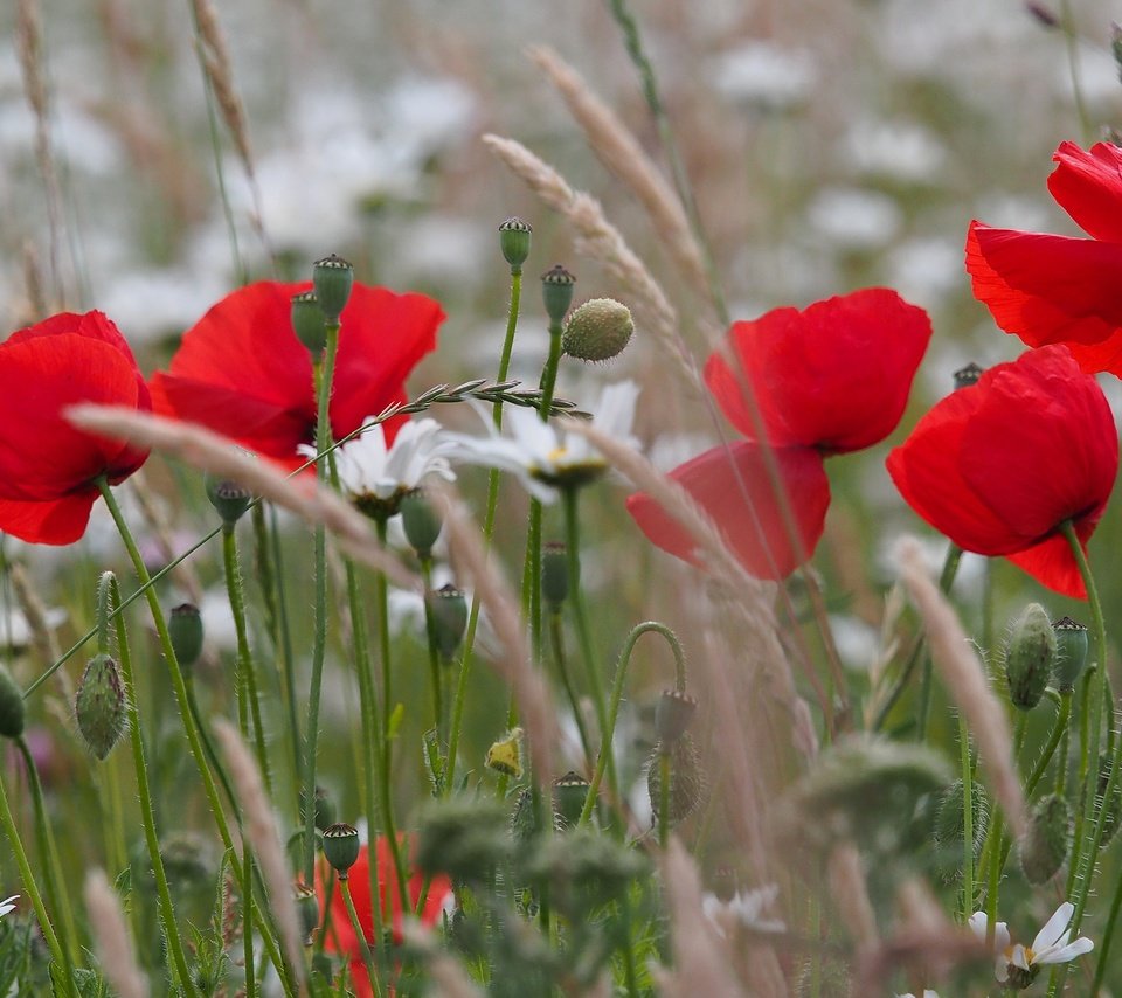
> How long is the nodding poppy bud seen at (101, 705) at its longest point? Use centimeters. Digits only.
2.1
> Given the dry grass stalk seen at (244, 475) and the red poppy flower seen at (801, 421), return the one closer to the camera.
dry grass stalk
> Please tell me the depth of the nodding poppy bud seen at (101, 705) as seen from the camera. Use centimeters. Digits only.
51.0
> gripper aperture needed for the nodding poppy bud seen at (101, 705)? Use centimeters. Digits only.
1.0
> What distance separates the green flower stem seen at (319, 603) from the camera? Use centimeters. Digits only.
51.6
